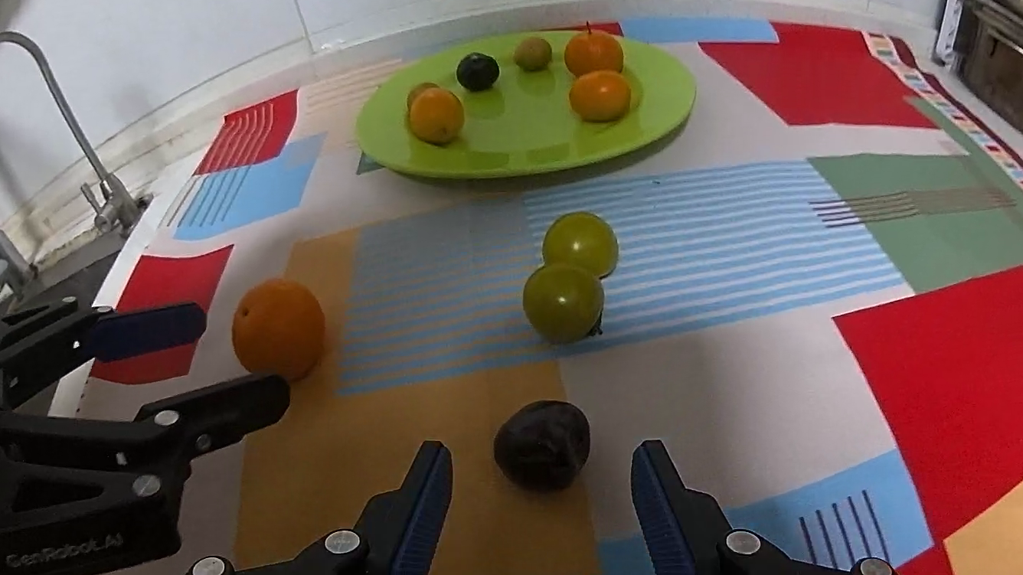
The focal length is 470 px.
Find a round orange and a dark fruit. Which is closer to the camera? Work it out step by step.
Round orange: pixel (276, 321), depth ≈ 15.4 cm
Dark fruit: pixel (540, 446), depth ≈ 12.5 cm
Depths: 12.5 < 15.4
Closer to the camera: dark fruit
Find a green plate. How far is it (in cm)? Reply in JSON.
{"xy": [524, 129], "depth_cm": 26.5}
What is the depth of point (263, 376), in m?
0.129
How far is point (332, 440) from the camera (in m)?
0.156
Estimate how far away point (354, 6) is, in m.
0.318
